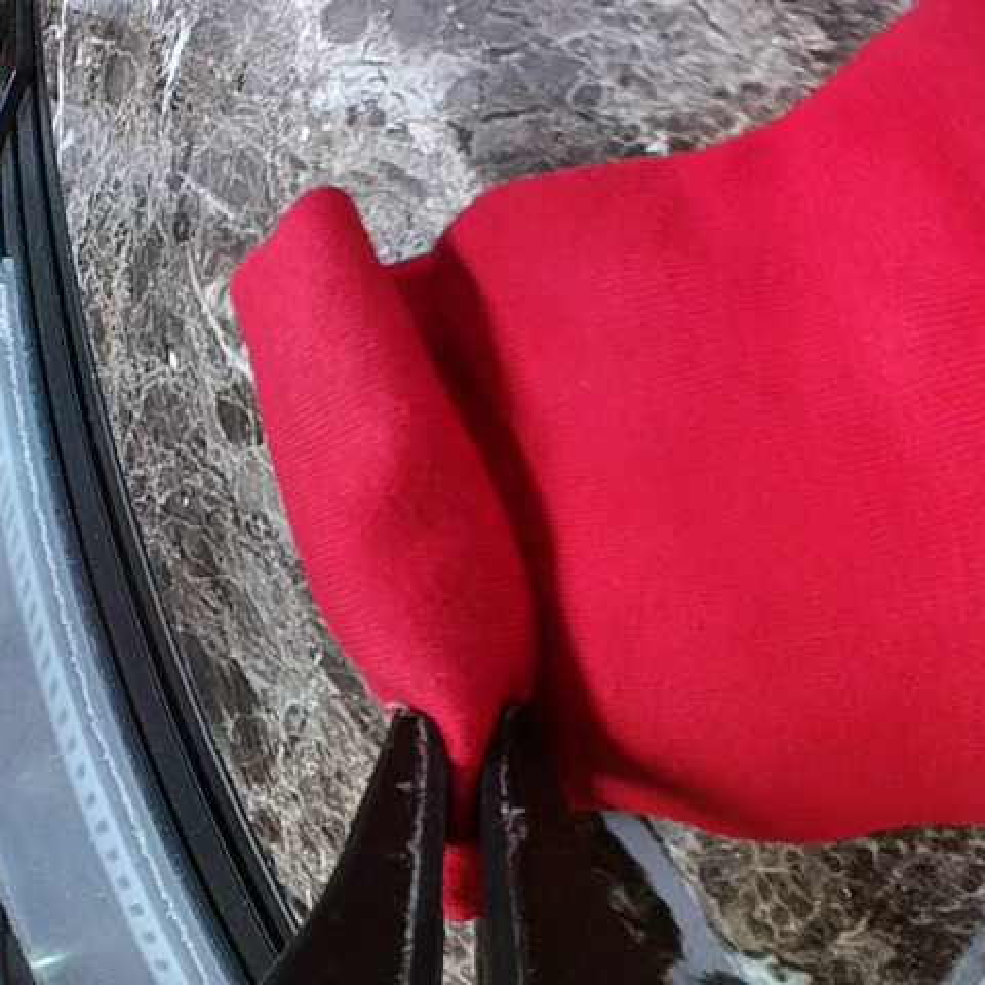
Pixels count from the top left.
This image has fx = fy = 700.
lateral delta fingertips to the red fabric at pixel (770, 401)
Right 2.8 cm

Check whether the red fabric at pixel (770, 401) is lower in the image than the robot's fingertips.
No

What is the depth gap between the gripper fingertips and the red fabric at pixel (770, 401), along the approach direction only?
0.6 cm

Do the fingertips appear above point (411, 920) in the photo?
Yes

